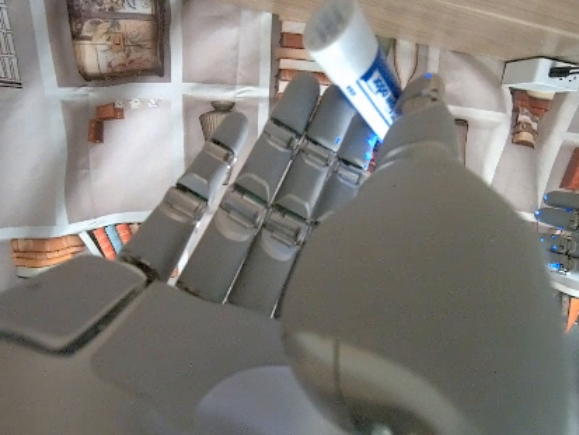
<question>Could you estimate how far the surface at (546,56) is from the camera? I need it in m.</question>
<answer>0.676m.</answer>
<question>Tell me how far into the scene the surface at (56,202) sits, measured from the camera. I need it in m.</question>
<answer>0.480m.</answer>
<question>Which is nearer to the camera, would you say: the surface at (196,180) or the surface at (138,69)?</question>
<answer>The surface at (196,180).</answer>
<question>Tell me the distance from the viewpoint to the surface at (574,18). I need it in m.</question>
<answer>0.487m.</answer>
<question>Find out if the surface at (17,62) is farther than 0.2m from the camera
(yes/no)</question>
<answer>Yes.</answer>
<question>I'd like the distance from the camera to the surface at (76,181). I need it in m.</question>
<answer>0.479m.</answer>
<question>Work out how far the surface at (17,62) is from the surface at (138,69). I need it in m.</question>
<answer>0.167m.</answer>
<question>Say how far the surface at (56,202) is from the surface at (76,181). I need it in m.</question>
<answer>0.047m.</answer>
